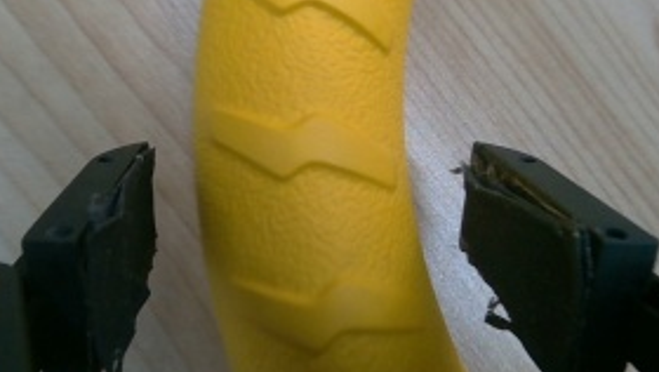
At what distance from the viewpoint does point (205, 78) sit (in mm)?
83

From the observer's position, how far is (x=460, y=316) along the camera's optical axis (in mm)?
128

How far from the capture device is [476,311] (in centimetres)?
12.9

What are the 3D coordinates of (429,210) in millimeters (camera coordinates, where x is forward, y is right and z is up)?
(126, 23, -6)

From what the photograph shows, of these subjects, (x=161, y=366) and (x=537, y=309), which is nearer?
(x=537, y=309)

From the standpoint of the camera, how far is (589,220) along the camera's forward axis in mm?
72

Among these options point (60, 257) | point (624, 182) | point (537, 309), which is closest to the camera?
point (60, 257)

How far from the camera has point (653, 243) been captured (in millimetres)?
68

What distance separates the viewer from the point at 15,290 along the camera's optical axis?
5.8 centimetres

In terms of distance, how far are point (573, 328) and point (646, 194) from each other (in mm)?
79

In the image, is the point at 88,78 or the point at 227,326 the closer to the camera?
the point at 227,326

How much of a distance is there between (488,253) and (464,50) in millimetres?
57

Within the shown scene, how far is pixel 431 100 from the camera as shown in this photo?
0.414 feet

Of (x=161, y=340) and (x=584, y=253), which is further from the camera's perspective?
(x=161, y=340)

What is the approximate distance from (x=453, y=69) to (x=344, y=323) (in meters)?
0.073

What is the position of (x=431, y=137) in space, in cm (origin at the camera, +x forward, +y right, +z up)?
(12.6, 2.4, 1.2)

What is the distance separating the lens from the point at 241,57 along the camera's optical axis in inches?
3.21

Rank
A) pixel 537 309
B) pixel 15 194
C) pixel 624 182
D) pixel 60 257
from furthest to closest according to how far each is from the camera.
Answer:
pixel 624 182 > pixel 15 194 > pixel 537 309 > pixel 60 257

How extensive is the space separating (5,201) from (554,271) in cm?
11.2

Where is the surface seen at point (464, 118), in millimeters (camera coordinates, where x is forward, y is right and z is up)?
(128, 32, 16)

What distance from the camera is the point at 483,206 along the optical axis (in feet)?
0.301

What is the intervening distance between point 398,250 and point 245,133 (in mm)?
31

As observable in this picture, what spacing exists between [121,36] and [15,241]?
0.054m
